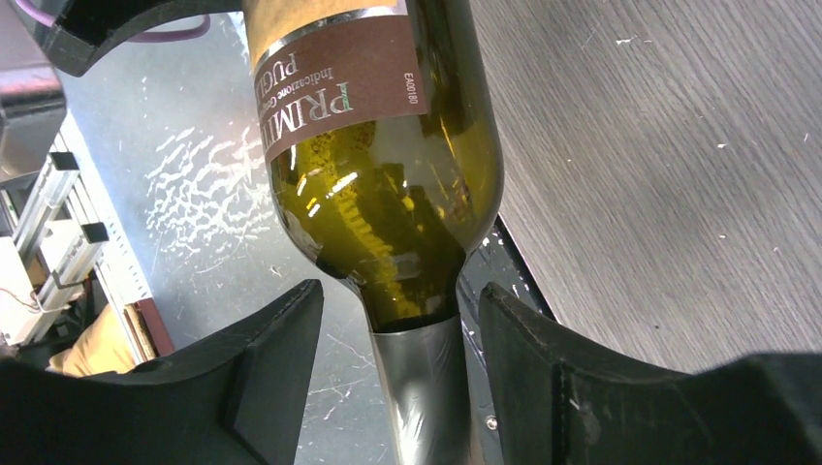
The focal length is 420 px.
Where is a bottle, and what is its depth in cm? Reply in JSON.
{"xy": [378, 128], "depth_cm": 10.3}
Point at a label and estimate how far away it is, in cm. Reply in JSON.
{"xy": [337, 75], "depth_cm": 10.3}
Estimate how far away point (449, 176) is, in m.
0.107
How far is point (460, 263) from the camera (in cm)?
11.9
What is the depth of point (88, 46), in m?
0.116
